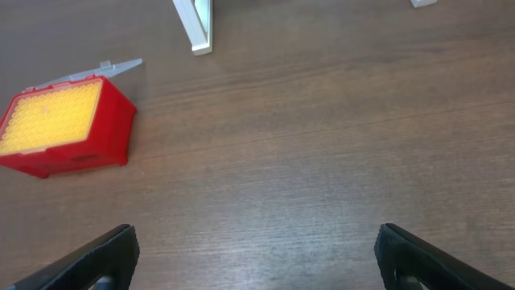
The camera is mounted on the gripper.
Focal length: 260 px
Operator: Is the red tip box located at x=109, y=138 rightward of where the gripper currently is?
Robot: no
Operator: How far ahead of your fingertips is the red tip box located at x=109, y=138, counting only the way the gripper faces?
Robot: 17.4 centimeters ahead.
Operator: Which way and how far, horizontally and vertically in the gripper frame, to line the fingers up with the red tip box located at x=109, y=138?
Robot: Shift 16.0 centimeters to the left and 5.0 centimeters down.
